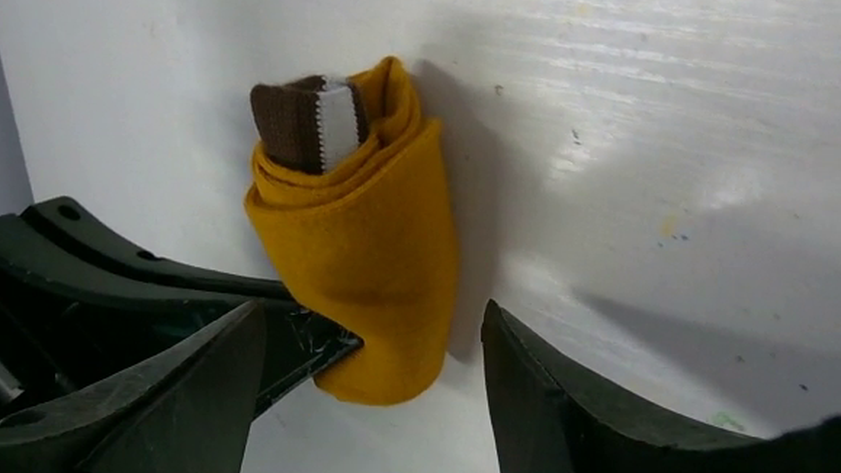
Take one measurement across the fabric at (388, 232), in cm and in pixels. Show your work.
Real size ≈ 5.2 cm
Edges: (281, 276), (449, 208)
Apparent size = √((449 − 281)² + (276 − 208)²) = 181 px
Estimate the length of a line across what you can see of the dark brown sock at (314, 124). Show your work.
Real size ≈ 2.8 cm
Edges: (259, 134), (365, 116)
Apparent size = √((365 − 259)² + (134 − 116)²) = 108 px
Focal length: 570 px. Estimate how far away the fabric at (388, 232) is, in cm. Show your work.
Depth = focal length × real size / apparent size = 570 × 5.2 / 181 = 16.4 cm
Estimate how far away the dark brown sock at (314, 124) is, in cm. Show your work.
Depth = focal length × real size / apparent size = 570 × 2.8 / 108 = 14.8 cm
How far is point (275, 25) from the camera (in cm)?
21.5
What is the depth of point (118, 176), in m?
0.375
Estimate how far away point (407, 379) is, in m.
0.182
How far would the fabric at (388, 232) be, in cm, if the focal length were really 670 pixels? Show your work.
Depth = focal length × real size / apparent size = 670 × 5.2 / 181 = 19.2 cm
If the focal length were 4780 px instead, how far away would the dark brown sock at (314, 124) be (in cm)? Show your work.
Depth = focal length × real size / apparent size = 4780 × 2.8 / 108 = 123.9 cm
